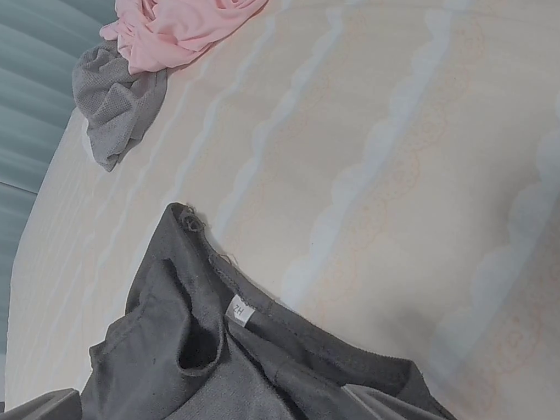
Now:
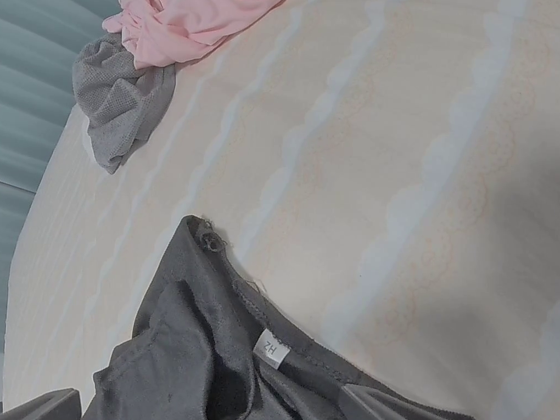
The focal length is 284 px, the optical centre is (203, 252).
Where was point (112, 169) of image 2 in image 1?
[109, 167]
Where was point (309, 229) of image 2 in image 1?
[272, 208]
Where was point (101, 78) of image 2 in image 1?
[99, 83]
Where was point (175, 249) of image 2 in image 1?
[161, 232]
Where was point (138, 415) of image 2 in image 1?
[128, 382]
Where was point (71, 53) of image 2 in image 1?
[68, 57]
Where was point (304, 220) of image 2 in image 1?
[268, 200]
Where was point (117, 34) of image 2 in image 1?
[113, 41]
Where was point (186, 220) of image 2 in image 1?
[171, 206]
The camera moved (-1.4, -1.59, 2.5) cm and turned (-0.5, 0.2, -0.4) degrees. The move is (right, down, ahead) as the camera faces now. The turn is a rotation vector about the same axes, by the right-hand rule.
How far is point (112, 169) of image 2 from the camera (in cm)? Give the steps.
Match in image 1: (109, 167)
Lens distortion: small
Corrected for the turn = (109, 167) rotated by (0.5, -0.2, 0.4) degrees = (108, 164)
Disparity in y = 164 - 169 = -5 px, too small to triangulate
Estimated depth ~ 37.0 cm
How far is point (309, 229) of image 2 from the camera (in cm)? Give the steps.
Match in image 1: (272, 208)
Lens distortion: small
Corrected for the turn = (272, 208) rotated by (0.5, -0.2, 0.4) degrees = (271, 206)
Disparity in x = 271 - 309 = -38 px
Pixels from centre = 271 - 203 = 68 px
Depth = (focal length * move right - pixels from centre * move ahead) / disparity = (284 * (-1.4) - 68 * 2.5) / (-38) = (-397.6 - 170) / (-38) = -567.6 / (-38) = 14.9 cm
